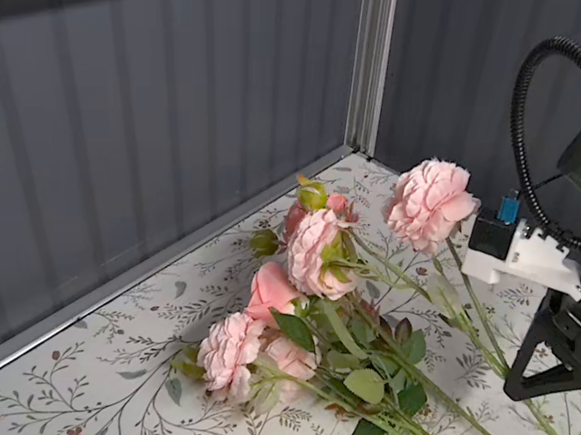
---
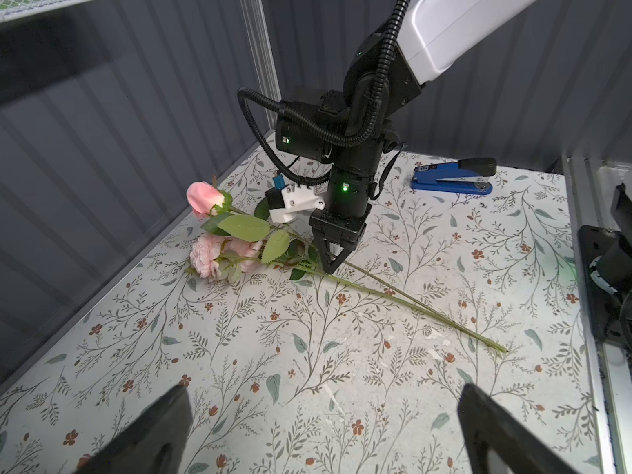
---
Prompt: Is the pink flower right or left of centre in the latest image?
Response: left

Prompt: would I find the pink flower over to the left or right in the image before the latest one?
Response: right

